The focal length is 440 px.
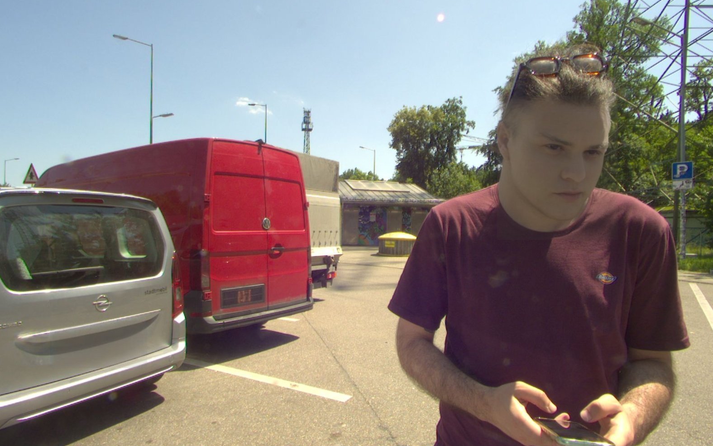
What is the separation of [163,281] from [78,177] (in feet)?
13.0

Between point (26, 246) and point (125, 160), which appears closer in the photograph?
point (26, 246)

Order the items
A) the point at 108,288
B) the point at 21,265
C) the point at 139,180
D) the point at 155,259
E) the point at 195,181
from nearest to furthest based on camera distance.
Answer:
the point at 21,265
the point at 108,288
the point at 155,259
the point at 195,181
the point at 139,180

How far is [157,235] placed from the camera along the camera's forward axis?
3.76 m

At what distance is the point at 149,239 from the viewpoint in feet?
12.5

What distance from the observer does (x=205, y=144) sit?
4.92 metres

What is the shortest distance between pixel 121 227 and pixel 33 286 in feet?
4.65

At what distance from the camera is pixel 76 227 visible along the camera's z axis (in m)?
3.06

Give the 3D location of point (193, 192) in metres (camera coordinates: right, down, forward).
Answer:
(-1.96, -0.33, 4.87)

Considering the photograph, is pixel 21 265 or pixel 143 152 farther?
pixel 143 152

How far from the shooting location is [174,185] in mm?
5097

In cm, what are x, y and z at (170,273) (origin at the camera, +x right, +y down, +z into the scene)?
(-174, 43, 380)

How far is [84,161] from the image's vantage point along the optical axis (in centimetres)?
643

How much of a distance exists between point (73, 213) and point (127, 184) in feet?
8.98

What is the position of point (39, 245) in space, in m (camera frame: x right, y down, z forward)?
(-2.43, 0.16, 3.14)

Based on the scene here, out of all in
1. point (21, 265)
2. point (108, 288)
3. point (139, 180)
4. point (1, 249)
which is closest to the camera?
point (1, 249)

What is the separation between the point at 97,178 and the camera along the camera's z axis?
6.07m

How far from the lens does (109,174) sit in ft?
19.5

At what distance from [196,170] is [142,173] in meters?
1.07

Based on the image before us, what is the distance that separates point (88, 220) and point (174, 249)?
84cm

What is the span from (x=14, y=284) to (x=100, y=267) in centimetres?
55

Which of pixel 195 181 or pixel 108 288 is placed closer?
pixel 108 288

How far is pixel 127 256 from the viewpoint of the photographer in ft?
13.6
